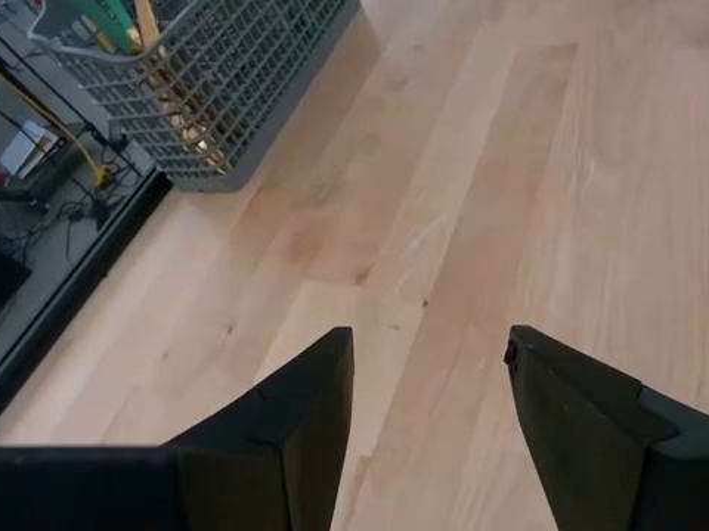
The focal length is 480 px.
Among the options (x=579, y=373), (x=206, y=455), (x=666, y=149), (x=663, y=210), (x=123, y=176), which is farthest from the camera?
(x=123, y=176)

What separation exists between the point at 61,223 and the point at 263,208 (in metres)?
2.325

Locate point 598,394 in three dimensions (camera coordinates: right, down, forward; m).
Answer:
(0.037, 0.019, 0.069)

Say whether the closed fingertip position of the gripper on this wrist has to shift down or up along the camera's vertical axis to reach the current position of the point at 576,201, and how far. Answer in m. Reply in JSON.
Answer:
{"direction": "up", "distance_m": 0.060}

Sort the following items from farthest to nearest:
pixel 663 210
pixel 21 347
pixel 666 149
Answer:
1. pixel 21 347
2. pixel 666 149
3. pixel 663 210

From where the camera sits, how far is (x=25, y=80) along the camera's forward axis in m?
2.669

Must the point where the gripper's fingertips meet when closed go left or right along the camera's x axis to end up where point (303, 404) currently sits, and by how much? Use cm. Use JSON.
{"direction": "left", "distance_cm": 2.4}

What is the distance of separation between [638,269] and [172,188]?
16.16 inches

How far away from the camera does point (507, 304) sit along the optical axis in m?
0.262

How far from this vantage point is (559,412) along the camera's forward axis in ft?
0.256

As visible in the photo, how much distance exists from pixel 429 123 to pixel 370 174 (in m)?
0.066

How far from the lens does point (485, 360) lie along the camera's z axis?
24.9 centimetres

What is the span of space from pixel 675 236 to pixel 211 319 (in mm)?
298

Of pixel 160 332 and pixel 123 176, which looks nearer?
pixel 160 332

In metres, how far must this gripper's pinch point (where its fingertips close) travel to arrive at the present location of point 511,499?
0.138

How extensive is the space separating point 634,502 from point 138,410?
0.327 metres

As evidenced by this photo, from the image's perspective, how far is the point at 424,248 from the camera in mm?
310

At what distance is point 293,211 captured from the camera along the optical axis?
38.4 centimetres

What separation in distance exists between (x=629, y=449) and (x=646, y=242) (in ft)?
0.762

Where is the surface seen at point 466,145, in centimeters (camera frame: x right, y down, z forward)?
(8.3, -9.0, 35.2)

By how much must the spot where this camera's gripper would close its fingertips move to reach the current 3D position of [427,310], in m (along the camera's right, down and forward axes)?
(0.026, 0.006, 0.173)

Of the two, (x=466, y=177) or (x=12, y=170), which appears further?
(x=12, y=170)

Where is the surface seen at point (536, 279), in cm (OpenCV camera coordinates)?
(10.3, 0.8, 26.4)

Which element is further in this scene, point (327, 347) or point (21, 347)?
point (21, 347)

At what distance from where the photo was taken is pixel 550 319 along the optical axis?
0.248 m

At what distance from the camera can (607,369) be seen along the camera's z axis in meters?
0.078

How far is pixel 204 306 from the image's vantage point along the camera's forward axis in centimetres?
35.9
